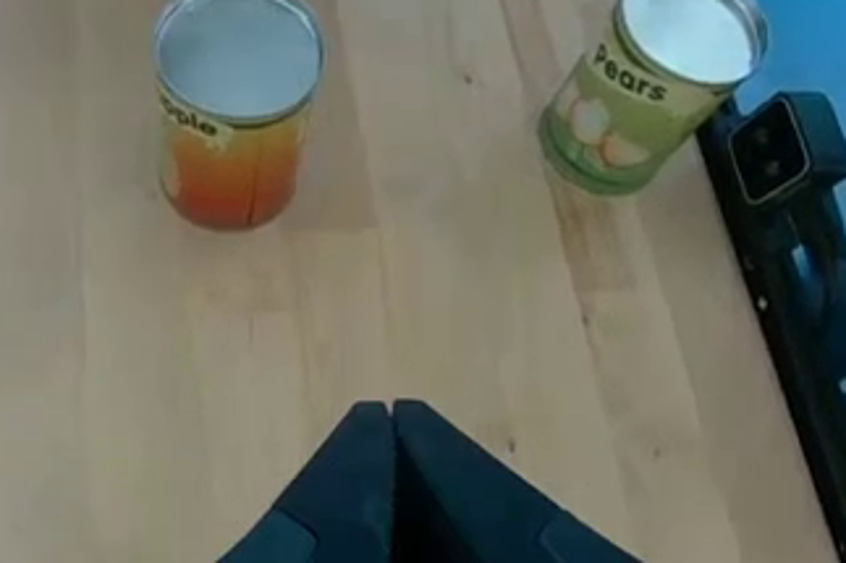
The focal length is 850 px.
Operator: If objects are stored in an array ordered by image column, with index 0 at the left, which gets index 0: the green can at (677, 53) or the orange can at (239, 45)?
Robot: the orange can
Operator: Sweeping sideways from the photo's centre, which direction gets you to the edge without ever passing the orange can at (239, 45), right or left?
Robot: right
